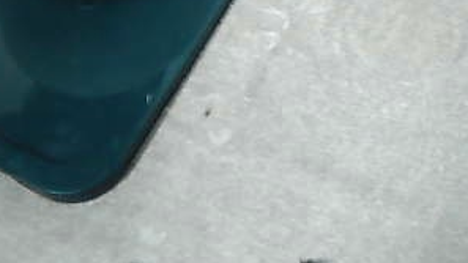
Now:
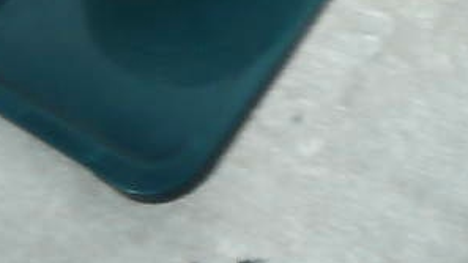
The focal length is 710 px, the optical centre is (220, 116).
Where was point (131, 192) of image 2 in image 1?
[55, 194]
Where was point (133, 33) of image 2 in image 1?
[47, 46]
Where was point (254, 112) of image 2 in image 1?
[167, 110]
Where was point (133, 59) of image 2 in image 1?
[48, 69]
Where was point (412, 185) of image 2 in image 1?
[314, 162]
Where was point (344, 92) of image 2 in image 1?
[248, 84]
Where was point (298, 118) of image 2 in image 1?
[209, 112]
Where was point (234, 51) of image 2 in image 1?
[144, 54]
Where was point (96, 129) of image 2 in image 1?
[17, 138]
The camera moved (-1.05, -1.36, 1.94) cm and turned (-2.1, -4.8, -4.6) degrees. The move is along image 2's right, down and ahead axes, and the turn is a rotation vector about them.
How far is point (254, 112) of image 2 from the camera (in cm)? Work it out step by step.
Match in image 1: (167, 110)
Lens distortion: small
Corrected for the turn = (167, 110) rotated by (2.1, 4.8, 4.6) degrees = (228, 82)
Shift in y = 82 - 112 = -30 px
Pixels from centre = 82 - 116 = -34 px
Depth = (focal length · move down - pixels from centre · move ahead) / shift = (710 · (-1.36) - (-34) · 1.94) / (-30) = (-965.6 - (-65.96)) / (-30) = -899.64 / (-30) = 30.0 cm
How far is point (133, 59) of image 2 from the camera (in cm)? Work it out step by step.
Match in image 1: (48, 69)
Lens distortion: small
Corrected for the turn = (48, 69) rotated by (2.1, 4.8, 4.6) degrees = (115, 33)
Shift in y = 33 - 59 = -26 px
Pixels from centre = 33 - 116 = -83 px
Depth = (focal length · move down - pixels from centre · move ahead) / shift = (710 · (-1.36) - (-83) · 1.94) / (-26) = (-965.6 - (-161.02)) / (-26) = -804.58 / (-26) = 30.9 cm
